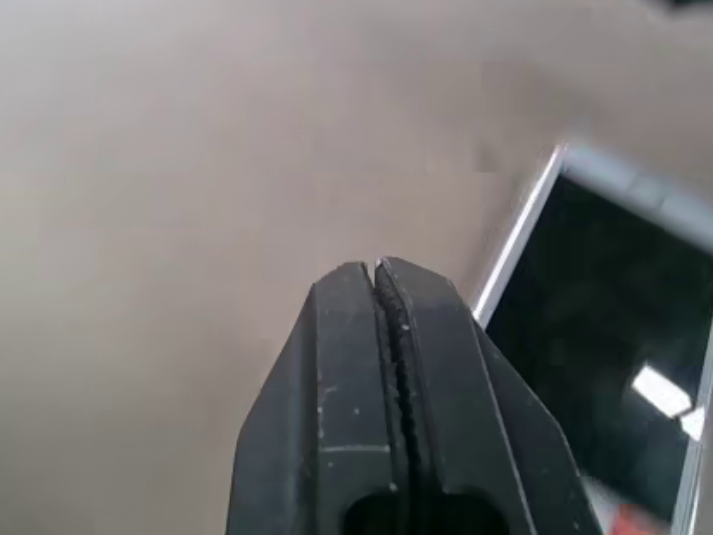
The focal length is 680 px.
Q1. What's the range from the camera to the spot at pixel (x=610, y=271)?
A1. ~18.9 cm

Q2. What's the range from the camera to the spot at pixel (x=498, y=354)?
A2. ~7.0 cm

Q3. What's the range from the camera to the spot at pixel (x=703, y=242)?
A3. ~20.6 cm

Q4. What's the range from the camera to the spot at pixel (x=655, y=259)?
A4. ~19.6 cm

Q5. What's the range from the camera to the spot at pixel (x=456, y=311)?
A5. ~7.4 cm

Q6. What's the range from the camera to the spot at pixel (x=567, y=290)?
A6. ~18.0 cm

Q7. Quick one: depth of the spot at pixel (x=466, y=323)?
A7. ~7.3 cm

